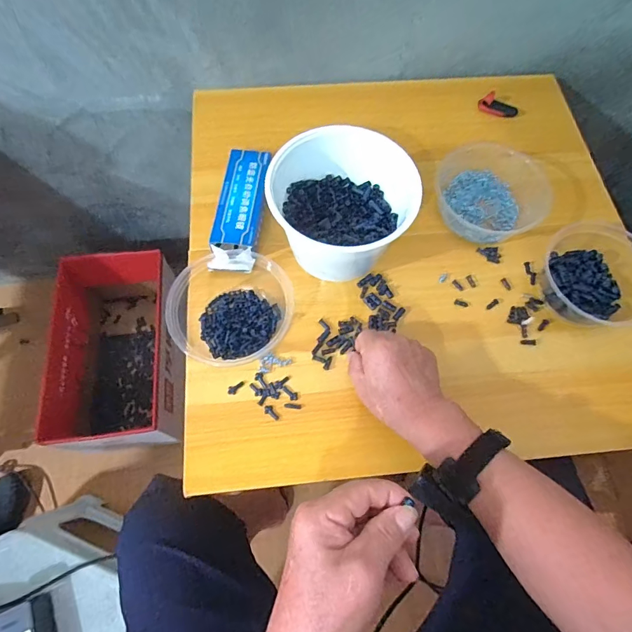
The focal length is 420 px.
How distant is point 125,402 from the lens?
38.12 inches

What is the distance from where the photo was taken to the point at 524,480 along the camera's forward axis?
0.336m

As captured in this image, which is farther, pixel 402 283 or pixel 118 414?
pixel 118 414

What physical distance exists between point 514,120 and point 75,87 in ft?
2.206

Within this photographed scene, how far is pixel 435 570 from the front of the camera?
49.5cm

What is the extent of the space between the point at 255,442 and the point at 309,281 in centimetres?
20.6

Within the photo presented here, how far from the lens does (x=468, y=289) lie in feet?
1.719

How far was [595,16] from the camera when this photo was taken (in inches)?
24.81

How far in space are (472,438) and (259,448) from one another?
220 mm

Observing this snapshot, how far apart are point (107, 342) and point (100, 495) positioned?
1.113 ft

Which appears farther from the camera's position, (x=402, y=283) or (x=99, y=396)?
(x=99, y=396)

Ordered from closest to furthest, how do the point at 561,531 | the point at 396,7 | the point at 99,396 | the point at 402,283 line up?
the point at 561,531 < the point at 402,283 < the point at 396,7 < the point at 99,396

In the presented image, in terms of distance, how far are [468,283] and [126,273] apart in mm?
738

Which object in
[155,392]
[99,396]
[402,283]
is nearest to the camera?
[402,283]

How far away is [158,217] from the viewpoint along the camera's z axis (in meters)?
0.921

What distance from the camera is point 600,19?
634 mm

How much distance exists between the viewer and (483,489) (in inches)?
13.70

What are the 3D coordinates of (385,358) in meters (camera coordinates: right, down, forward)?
(0.068, 0.042, 0.408)

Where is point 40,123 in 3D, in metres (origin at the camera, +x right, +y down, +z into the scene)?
(-0.457, -0.319, 0.690)

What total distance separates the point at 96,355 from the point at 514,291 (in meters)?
0.869

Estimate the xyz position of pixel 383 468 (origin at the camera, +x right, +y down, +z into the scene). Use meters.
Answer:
(0.073, 0.165, 0.448)

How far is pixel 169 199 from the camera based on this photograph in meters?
0.873

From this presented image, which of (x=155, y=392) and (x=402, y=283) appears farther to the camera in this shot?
(x=155, y=392)
